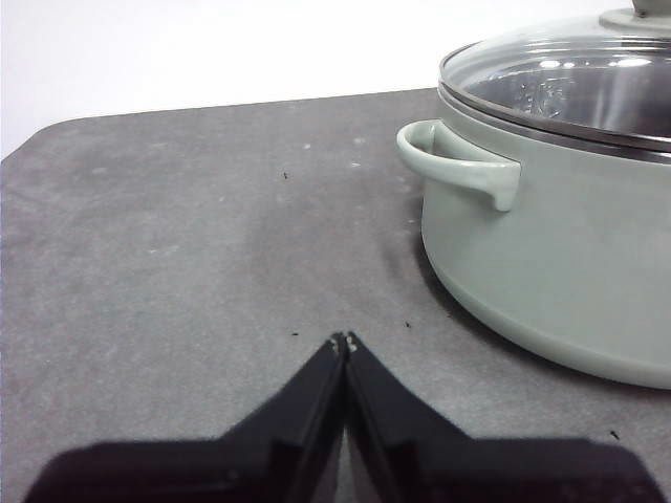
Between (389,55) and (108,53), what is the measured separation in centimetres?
41.5

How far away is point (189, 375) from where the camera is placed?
11.06 inches

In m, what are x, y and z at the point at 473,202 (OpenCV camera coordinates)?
(0.066, -0.025, 0.243)

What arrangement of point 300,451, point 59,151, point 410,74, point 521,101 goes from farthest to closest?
point 410,74 > point 59,151 > point 521,101 > point 300,451

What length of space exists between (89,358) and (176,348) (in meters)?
0.052

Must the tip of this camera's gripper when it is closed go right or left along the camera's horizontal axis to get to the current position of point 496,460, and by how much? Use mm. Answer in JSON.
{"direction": "right", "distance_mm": 17}

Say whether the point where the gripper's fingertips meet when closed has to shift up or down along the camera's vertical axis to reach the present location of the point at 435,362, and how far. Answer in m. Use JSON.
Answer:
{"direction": "down", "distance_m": 0.038}

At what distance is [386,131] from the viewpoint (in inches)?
24.14

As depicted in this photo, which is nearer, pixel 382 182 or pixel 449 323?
pixel 449 323

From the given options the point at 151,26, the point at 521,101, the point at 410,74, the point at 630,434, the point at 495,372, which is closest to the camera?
the point at 630,434

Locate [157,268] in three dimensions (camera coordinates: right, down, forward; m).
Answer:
(-0.146, 0.013, 0.376)

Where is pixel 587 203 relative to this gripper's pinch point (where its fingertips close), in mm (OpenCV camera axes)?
(102, -47, 66)

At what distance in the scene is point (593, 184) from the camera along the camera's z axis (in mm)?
195

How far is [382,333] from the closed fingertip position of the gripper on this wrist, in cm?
17.3

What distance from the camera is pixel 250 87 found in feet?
2.446

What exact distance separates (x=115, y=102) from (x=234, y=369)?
593 millimetres

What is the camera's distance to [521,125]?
213mm

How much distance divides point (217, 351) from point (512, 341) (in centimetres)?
17.6

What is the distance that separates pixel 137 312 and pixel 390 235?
0.203 metres

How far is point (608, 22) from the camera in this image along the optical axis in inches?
13.55

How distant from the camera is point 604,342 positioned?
226 mm

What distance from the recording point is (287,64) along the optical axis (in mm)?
737

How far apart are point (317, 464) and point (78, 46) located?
76.3cm

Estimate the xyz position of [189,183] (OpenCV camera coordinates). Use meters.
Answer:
(-0.163, -0.072, 0.506)

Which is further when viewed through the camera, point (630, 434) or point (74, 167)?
point (74, 167)

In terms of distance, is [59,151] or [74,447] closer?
[74,447]

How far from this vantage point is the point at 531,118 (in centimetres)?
21.0
